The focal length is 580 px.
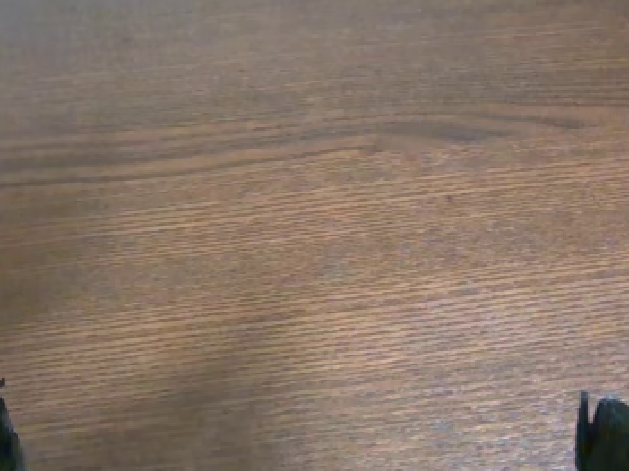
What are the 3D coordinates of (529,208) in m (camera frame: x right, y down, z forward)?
(0.089, -0.011, 0.242)

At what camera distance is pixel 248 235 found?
0.758 ft

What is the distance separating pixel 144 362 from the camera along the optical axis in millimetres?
202

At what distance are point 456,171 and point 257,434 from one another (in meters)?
0.14

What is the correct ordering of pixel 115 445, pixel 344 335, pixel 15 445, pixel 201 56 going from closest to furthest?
1. pixel 15 445
2. pixel 115 445
3. pixel 344 335
4. pixel 201 56

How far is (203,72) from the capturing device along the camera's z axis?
0.920ft

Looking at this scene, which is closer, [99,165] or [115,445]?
[115,445]

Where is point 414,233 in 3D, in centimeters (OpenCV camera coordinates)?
(4.0, -0.1, 23.4)

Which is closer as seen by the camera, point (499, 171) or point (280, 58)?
point (499, 171)

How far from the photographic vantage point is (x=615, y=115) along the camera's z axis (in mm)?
272

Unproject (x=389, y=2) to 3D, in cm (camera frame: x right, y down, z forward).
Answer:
(4.1, -12.7, 31.3)

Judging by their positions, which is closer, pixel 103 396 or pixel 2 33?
pixel 103 396

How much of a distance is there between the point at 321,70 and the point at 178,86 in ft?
0.23

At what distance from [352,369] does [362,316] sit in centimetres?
2.1

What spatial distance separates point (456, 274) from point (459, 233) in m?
0.02

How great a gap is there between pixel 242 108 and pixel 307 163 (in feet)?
0.14

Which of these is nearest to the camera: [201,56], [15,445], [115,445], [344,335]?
[15,445]

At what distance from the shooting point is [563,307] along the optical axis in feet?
0.72

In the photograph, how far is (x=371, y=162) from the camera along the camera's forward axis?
9.97 inches

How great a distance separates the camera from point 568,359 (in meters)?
0.21

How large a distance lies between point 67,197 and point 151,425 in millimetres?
104

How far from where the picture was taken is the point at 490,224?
238 mm

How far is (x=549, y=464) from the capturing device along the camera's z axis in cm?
18.9
